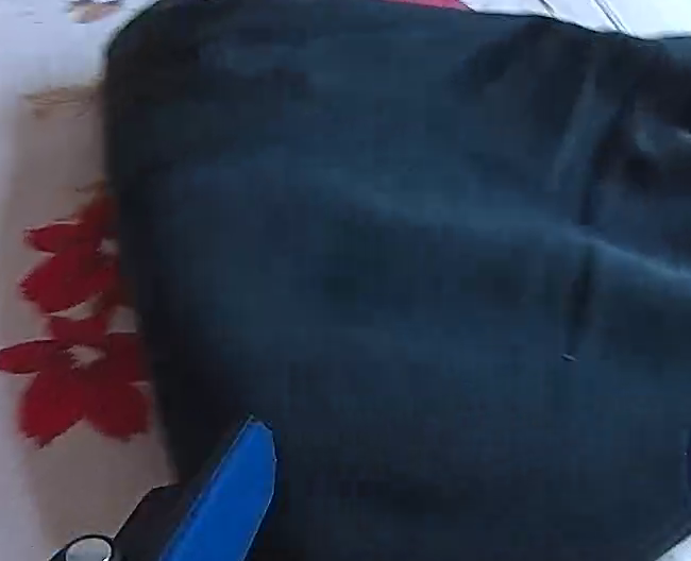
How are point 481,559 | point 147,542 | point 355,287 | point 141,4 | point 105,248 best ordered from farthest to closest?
point 141,4 > point 105,248 > point 355,287 > point 481,559 > point 147,542

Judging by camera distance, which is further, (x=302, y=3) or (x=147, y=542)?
(x=302, y=3)

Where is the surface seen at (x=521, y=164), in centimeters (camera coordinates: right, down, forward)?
(6.2, -4.2, 22.7)

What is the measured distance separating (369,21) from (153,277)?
127 millimetres

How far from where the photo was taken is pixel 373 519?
0.503 feet

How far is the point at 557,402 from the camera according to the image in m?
0.174

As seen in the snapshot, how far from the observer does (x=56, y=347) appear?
205 millimetres

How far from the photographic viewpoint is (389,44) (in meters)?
0.233

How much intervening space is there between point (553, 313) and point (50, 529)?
0.168 meters

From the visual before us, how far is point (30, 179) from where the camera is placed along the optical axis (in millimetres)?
234

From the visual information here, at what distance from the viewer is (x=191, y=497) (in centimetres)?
9.2

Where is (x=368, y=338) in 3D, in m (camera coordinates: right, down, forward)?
(0.006, 0.016, 0.177)

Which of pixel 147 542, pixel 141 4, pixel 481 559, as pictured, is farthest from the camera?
pixel 141 4

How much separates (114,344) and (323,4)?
14.2cm

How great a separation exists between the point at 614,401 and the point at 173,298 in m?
0.127

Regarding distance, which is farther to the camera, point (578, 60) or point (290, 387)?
point (578, 60)

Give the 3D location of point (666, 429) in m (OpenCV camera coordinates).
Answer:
(0.090, 0.044, 0.169)

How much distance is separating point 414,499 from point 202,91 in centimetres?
14.0

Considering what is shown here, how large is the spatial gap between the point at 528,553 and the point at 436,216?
0.103m

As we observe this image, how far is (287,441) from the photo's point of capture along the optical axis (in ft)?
0.523

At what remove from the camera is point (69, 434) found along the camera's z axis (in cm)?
19.2

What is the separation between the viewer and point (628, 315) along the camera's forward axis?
0.651 ft

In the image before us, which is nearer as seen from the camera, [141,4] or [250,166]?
[250,166]
